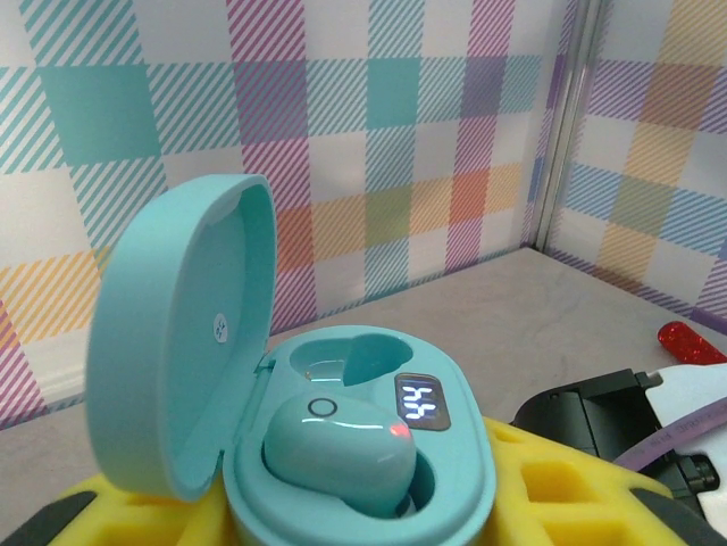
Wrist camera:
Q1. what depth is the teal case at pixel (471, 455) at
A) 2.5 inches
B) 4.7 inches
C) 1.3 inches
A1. A

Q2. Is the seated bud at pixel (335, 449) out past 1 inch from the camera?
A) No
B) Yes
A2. B

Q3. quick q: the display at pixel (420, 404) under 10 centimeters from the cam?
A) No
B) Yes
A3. B

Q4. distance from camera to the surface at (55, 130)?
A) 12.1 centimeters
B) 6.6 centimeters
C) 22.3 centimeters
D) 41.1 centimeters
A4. D

